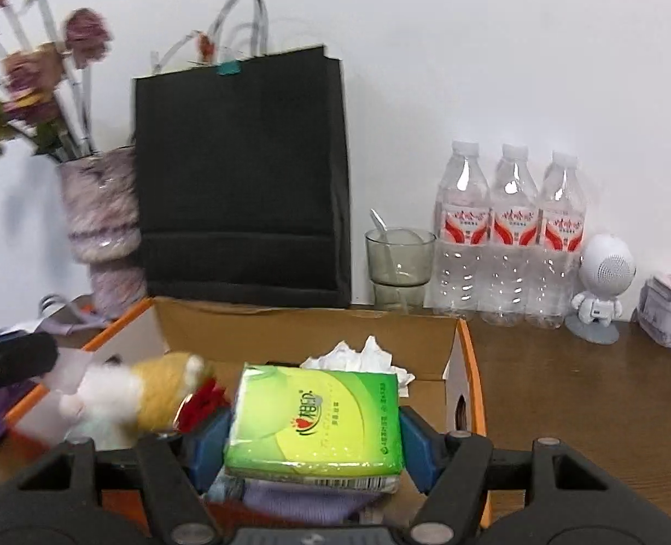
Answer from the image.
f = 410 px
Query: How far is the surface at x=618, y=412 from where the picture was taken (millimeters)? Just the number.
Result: 316
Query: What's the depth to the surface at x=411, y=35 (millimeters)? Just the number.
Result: 439
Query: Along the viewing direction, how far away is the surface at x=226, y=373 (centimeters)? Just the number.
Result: 40.3
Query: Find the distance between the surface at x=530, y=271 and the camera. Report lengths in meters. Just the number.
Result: 0.464
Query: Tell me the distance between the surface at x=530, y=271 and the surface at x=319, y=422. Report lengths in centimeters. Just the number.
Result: 42.0
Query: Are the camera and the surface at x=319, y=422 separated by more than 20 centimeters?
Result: No
